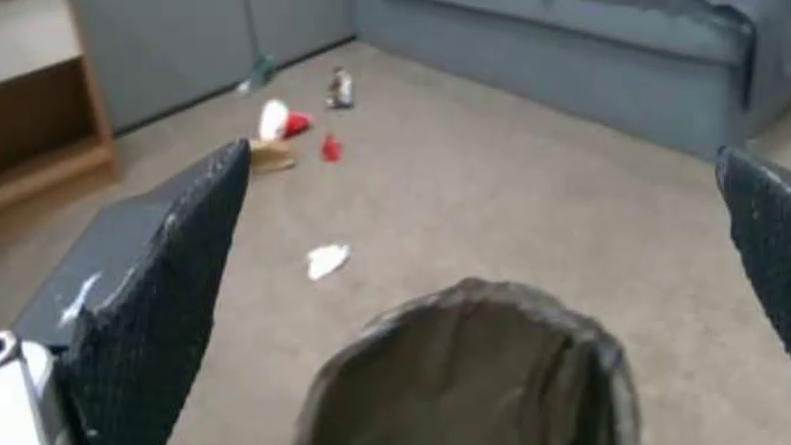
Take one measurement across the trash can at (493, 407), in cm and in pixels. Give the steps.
Physical size ≈ 25.5 cm
Opposite edges: (304, 407), (636, 407)
Size in pixels = 636 - 304 = 332 px
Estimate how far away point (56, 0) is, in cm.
126.2
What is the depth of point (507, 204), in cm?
116.2
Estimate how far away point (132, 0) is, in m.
1.67
